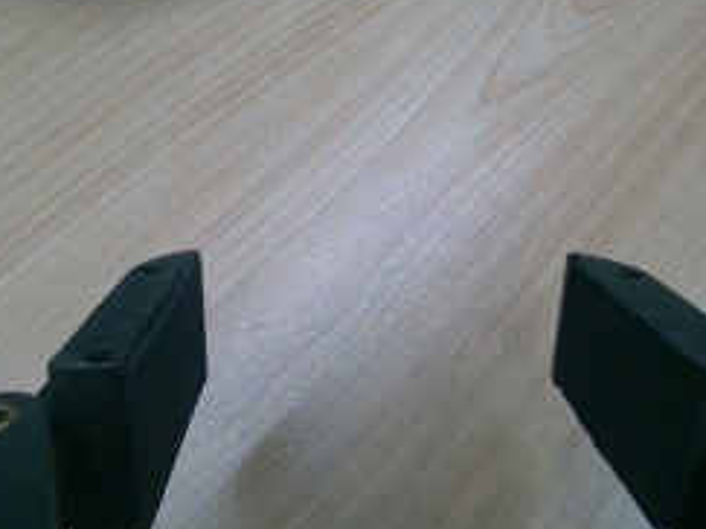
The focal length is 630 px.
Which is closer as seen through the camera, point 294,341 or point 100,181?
point 294,341

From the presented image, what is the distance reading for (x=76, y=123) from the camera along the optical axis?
6.50 inches

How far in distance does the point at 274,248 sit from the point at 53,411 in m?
0.079

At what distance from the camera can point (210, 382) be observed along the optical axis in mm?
126

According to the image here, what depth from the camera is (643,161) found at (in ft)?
0.502

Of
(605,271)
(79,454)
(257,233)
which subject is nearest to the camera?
(79,454)

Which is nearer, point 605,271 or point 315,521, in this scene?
point 605,271

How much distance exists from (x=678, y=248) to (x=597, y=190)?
0.071ft

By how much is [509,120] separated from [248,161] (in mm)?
67

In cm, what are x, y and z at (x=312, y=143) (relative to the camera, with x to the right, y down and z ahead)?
(-1.1, -3.0, 15.9)

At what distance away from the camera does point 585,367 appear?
92 mm

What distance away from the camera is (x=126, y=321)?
0.076 m

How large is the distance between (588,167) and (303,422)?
0.090m

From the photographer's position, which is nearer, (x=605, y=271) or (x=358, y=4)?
(x=605, y=271)

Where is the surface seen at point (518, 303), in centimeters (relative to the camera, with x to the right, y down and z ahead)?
(3.4, 0.8, 13.4)

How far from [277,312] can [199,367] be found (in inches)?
1.47

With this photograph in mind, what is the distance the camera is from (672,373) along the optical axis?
2.88 inches

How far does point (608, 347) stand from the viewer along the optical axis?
0.086m

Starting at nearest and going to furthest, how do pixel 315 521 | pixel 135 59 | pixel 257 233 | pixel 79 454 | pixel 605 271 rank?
pixel 79 454 → pixel 605 271 → pixel 315 521 → pixel 257 233 → pixel 135 59

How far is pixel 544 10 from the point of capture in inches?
7.22

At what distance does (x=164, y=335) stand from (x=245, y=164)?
0.083 m

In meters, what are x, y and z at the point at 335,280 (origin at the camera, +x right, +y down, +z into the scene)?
(-0.004, 0.003, 0.138)

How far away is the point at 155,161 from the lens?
0.157 metres
